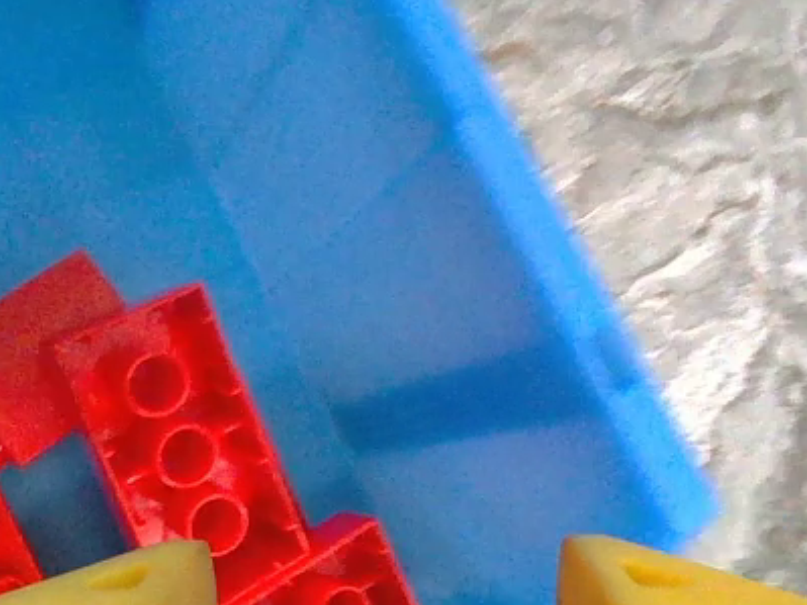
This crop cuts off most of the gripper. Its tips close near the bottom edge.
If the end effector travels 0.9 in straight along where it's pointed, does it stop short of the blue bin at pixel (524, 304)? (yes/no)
yes

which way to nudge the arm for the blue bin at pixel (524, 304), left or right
right

